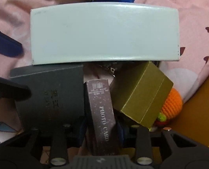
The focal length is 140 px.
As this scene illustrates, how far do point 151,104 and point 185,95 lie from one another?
0.072m

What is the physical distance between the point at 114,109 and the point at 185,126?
0.079 meters

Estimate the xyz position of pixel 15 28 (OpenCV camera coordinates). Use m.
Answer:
(-0.092, -0.058, 0.124)

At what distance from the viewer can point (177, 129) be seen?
141 mm

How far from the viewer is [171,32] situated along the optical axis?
5.32 inches

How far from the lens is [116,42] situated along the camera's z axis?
13.4 centimetres

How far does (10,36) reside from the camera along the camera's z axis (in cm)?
12.2

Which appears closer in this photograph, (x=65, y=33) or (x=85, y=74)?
(x=65, y=33)

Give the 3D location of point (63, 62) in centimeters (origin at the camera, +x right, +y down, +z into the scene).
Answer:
(-4.0, -2.1, 14.1)

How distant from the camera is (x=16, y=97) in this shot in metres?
0.107

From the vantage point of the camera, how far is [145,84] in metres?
0.140

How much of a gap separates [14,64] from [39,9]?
0.210 ft

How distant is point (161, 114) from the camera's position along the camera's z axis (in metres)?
0.159

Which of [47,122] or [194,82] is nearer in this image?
[47,122]

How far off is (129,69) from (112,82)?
0.032 meters

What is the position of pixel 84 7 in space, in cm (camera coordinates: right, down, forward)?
(-1.9, -7.4, 12.5)

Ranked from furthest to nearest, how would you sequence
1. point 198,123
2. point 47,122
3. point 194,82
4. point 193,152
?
point 194,82 → point 47,122 → point 198,123 → point 193,152

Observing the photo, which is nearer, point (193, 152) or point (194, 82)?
point (193, 152)

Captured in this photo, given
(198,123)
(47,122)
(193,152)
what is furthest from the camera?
(47,122)

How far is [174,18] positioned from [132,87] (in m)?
0.088

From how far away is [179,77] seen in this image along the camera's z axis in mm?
176

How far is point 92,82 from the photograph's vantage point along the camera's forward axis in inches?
5.71

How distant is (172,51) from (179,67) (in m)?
0.048
